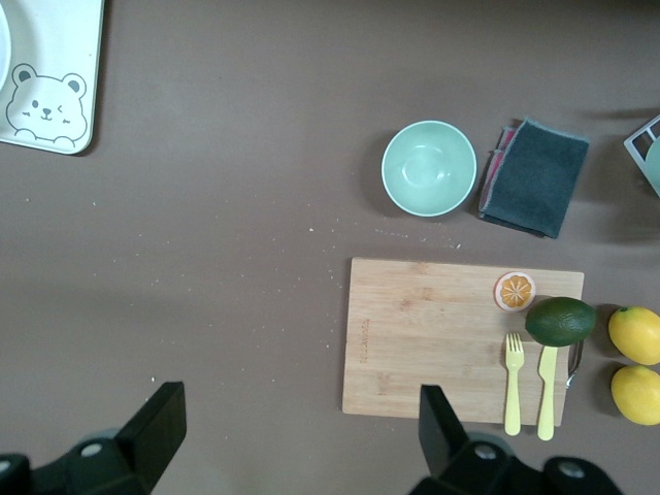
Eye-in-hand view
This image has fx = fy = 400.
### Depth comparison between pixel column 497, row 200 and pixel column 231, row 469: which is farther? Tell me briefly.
Looks like pixel column 231, row 469.

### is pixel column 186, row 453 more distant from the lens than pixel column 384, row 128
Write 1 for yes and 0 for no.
1

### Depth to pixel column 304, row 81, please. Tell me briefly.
0.546 meters, roughly.

